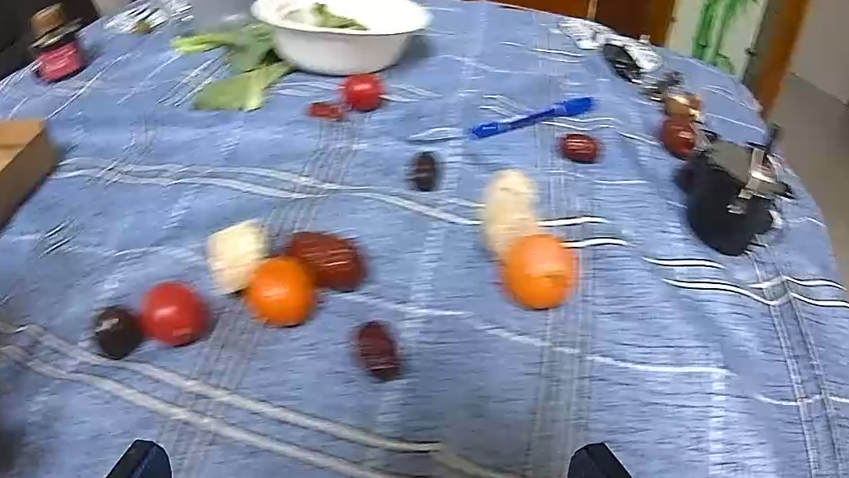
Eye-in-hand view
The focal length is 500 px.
Suppose a toy car drives from the tomato near column 172, row 312 straight to the photo's left side. Does it have to cross the middle of the photo?
no
Which side border of the image, right or left, has less space between it and the orange near column 281, row 290?
left
Suppose the orange near column 281, row 290 gets nudged to the right in the picture; would it end up more centred?
yes
